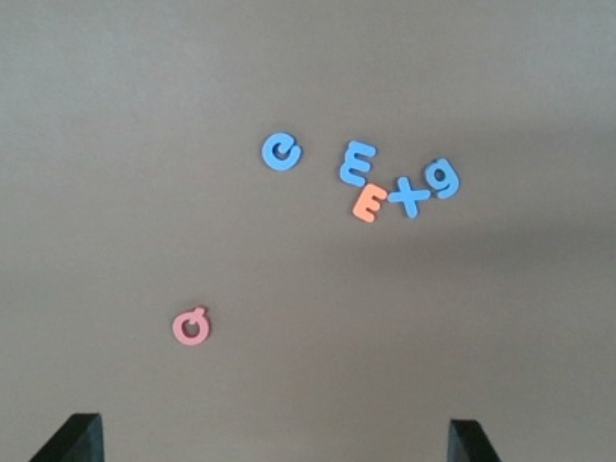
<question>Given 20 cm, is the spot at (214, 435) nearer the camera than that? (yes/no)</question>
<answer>No.</answer>
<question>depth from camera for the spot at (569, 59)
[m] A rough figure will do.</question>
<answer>About 0.50 m.</answer>
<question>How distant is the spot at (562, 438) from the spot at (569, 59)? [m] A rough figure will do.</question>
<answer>~0.36 m</answer>
